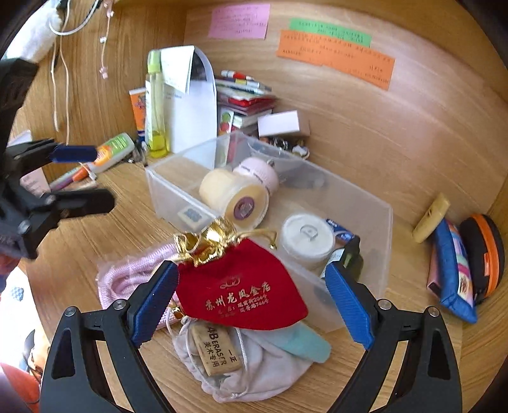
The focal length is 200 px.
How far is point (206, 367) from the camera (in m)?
0.096
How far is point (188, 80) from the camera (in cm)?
20.6
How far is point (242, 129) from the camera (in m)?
0.300
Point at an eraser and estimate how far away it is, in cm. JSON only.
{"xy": [216, 353], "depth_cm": 10.5}
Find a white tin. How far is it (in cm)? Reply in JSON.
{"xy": [305, 238], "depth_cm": 20.7}
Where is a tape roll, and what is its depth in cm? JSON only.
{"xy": [235, 199], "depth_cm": 19.8}
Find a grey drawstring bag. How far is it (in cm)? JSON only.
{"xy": [264, 372], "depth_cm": 11.2}
